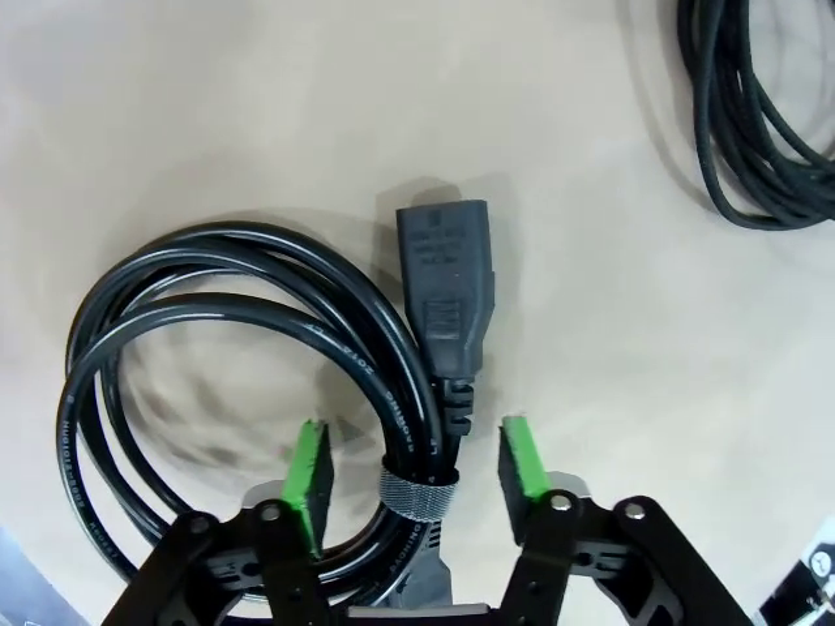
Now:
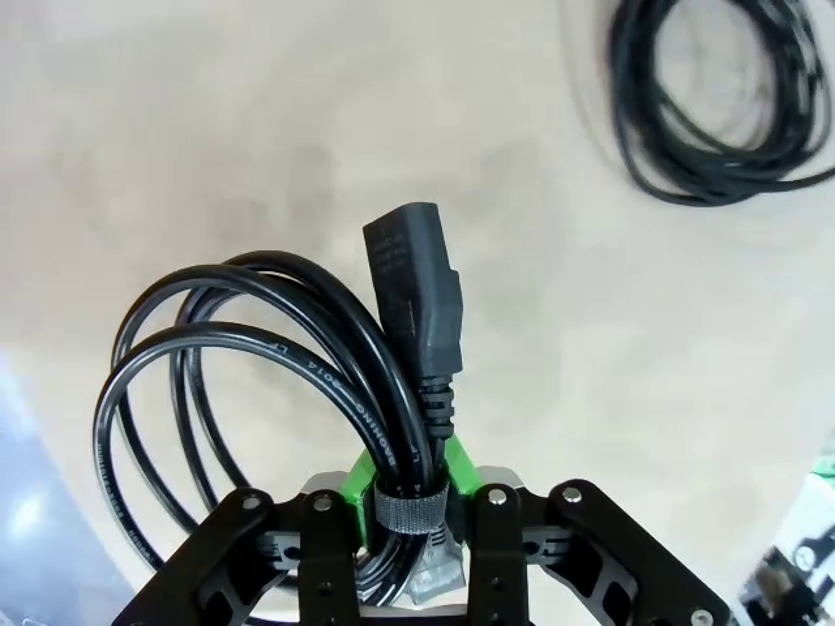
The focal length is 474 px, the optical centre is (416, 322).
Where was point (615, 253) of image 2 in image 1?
[677, 292]
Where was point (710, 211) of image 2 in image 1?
[785, 235]
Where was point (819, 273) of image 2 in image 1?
out of view
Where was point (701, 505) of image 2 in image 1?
[732, 539]
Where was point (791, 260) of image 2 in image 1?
out of view
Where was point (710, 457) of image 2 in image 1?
[748, 495]
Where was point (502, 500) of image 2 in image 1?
on the gripper
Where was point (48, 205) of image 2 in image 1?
out of view
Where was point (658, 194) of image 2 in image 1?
[735, 218]
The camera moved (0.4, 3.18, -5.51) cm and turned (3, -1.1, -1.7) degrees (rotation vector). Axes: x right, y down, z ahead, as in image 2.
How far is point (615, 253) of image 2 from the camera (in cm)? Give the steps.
In image 1: (677, 292)
Lens distortion: too large to triangulate
Depth by eye ≈ 20.5 cm
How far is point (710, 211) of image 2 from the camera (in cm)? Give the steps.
In image 1: (785, 235)
Lens distortion: too large to triangulate
Depth by eye ≈ 19.8 cm
